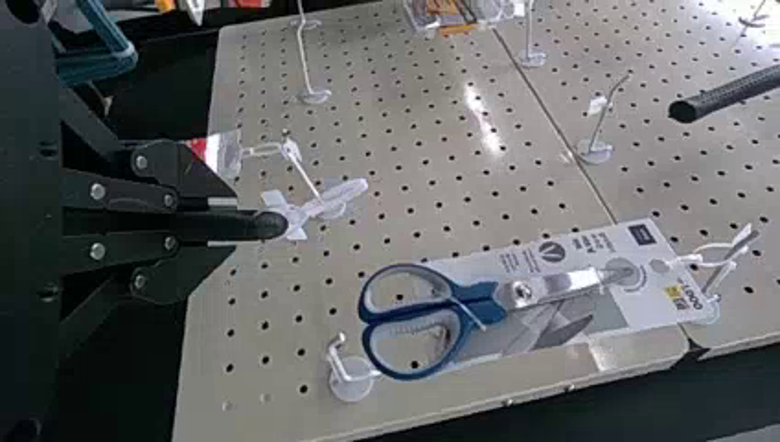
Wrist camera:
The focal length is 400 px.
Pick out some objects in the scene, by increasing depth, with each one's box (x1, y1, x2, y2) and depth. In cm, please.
1. blue handled scissors: [359, 263, 633, 381]; 24.0 cm
2. white plastic hook: [326, 332, 381, 403]; 30.3 cm
3. clear plastic package: [184, 129, 241, 180]; 33.1 cm
4. white plastic hook: [576, 72, 631, 164]; 42.2 cm
5. white plastic hook: [521, 0, 546, 68]; 51.9 cm
6. white plastic hook: [738, 0, 769, 28]; 53.9 cm

